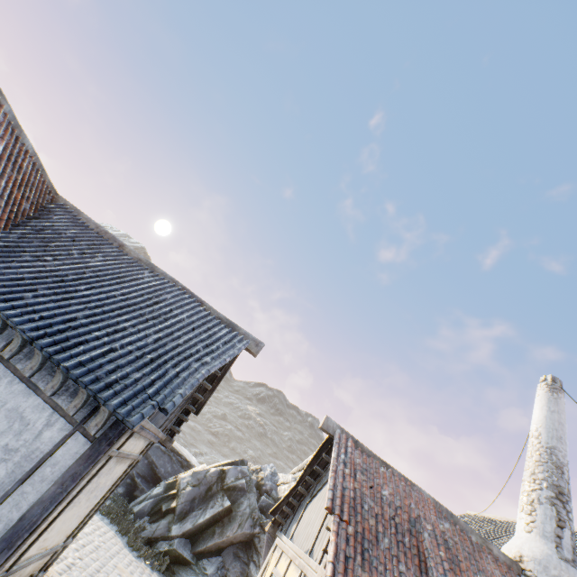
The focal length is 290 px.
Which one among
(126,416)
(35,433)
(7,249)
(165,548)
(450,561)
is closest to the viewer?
(126,416)

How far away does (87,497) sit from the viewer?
5.28m

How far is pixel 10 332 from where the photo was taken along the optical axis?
5215mm

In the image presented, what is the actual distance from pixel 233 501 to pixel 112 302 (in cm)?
1114

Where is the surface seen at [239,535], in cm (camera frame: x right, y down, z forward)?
(-191, 964, 1124)

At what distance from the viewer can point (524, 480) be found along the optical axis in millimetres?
8742

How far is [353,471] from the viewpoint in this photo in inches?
269

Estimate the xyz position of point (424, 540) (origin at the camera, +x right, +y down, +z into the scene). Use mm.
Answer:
(2916, 5415, 6199)

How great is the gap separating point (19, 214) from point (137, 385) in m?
5.55

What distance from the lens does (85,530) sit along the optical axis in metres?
8.70

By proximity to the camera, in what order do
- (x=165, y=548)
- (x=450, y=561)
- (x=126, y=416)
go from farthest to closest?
(x=165, y=548), (x=450, y=561), (x=126, y=416)

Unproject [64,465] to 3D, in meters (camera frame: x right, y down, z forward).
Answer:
(-3.45, 2.72, 4.44)

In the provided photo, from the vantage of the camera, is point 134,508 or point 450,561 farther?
point 134,508

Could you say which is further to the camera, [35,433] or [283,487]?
[283,487]

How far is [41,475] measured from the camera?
4.32 metres

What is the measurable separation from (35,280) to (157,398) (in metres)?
3.42

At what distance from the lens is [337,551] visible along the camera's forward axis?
4914 millimetres

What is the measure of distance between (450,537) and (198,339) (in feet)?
24.7

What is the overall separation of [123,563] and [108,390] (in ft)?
26.9

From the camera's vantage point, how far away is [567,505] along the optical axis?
7.94 m

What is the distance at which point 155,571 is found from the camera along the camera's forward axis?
9.77 m

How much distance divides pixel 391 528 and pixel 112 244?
9.83 m

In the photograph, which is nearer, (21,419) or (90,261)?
(21,419)
